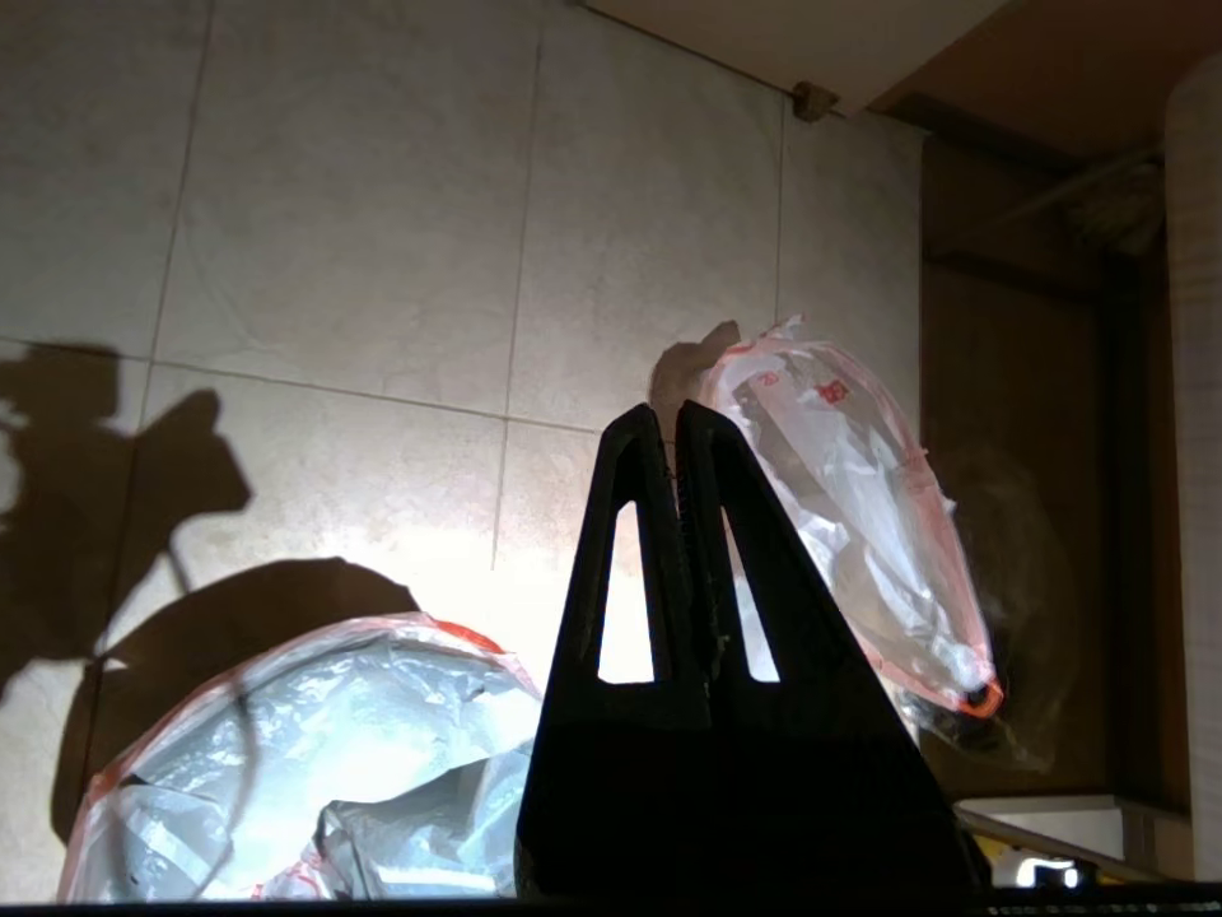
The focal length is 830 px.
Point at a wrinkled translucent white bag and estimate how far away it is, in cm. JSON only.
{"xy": [812, 409], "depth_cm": 76.1}
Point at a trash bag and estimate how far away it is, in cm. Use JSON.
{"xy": [365, 715], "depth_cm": 46.6}
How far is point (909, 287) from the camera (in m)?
1.047
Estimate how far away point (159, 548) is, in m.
0.671
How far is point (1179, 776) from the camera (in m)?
0.992
